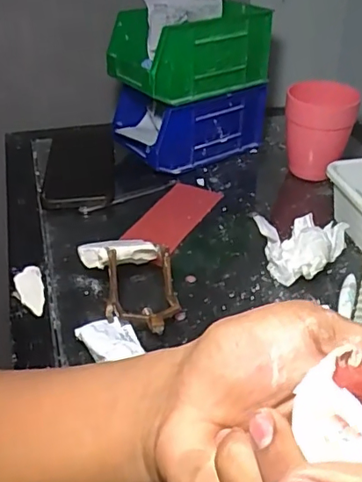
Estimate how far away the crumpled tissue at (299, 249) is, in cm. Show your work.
Opposite edges: (255, 224), (347, 224)
True span ≈ 8.5 cm
Apparent span = 347 - 255 = 92 px
Focal length ≈ 530 px
Depth = focal length · true span / apparent span = 530 · 8.5 / 92 = 49.0 cm
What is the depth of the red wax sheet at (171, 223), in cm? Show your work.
Opposite edges: (120, 239), (222, 194)
True span ≈ 11.7 cm
Apparent span = √((222 - 120)² + (239 - 194)²) = 111 px
Depth = focal length · true span / apparent span = 530 · 11.7 / 111 = 55.9 cm
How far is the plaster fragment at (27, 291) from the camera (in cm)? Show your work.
Opposite edges: (33, 265), (36, 316)
True span ≈ 4.4 cm
Apparent span = √((36 - 33)² + (316 - 265)²) = 51 px
Depth = focal length · true span / apparent span = 530 · 4.4 / 51 = 45.7 cm
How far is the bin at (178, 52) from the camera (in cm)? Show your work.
Opposite edges: (106, 61), (270, 46)
True span ≈ 19.3 cm
Apparent span = √((270 - 106)² + (61 - 46)²) = 165 px
Depth = focal length · true span / apparent span = 530 · 19.3 / 165 = 62.0 cm
